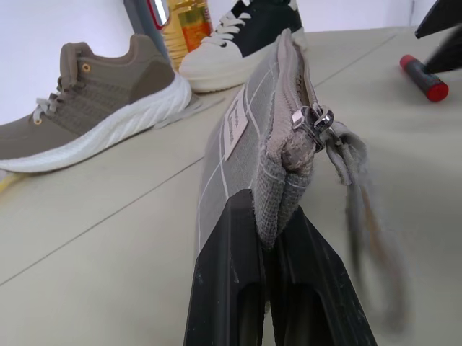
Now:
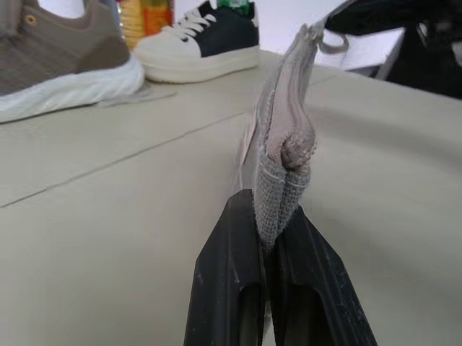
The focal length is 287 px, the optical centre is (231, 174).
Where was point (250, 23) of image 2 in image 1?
[288, 8]
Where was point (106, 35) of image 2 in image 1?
[149, 62]
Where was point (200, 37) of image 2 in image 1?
[238, 38]
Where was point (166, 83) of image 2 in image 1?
[214, 92]
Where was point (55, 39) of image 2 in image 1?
[107, 78]
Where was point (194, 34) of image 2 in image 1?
[231, 37]
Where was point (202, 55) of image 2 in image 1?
[243, 56]
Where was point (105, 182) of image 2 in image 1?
[163, 198]
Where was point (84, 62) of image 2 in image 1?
[135, 92]
